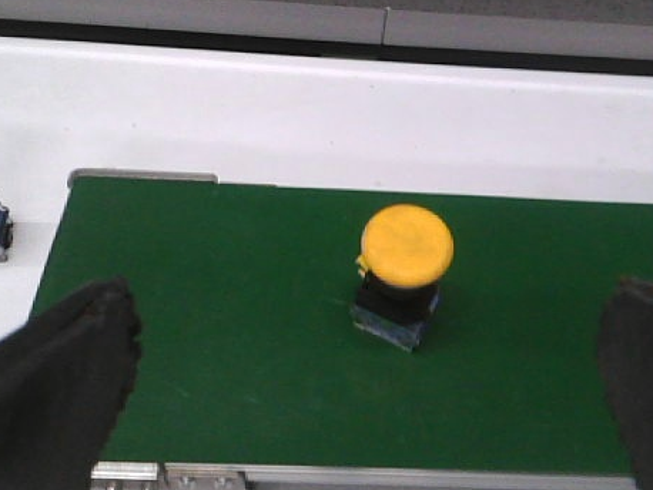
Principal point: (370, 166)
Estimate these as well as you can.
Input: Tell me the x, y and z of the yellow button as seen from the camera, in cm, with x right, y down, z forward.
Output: (1.6, 3.3, 28.6)
